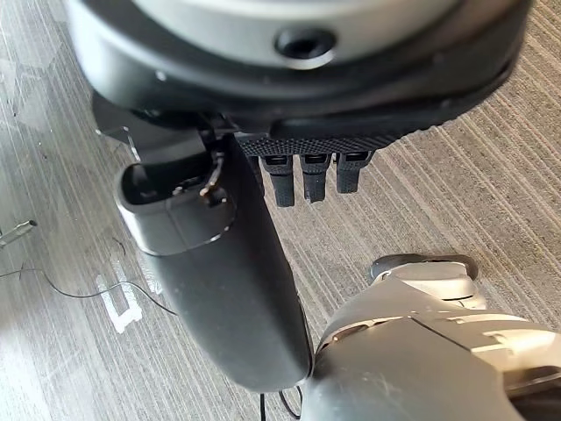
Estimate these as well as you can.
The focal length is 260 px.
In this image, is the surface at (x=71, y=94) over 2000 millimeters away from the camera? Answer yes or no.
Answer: No
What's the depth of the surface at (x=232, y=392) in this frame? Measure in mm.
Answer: 713
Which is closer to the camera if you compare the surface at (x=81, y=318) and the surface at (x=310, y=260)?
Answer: surface at (x=310, y=260)
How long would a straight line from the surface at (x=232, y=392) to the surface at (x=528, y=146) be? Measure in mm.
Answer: 881
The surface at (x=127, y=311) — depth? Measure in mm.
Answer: 889
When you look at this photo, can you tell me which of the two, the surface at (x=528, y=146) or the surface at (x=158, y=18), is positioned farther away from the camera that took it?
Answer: surface at (x=528, y=146)
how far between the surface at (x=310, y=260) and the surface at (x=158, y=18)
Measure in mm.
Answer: 648
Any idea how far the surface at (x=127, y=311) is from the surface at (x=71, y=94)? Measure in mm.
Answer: 874
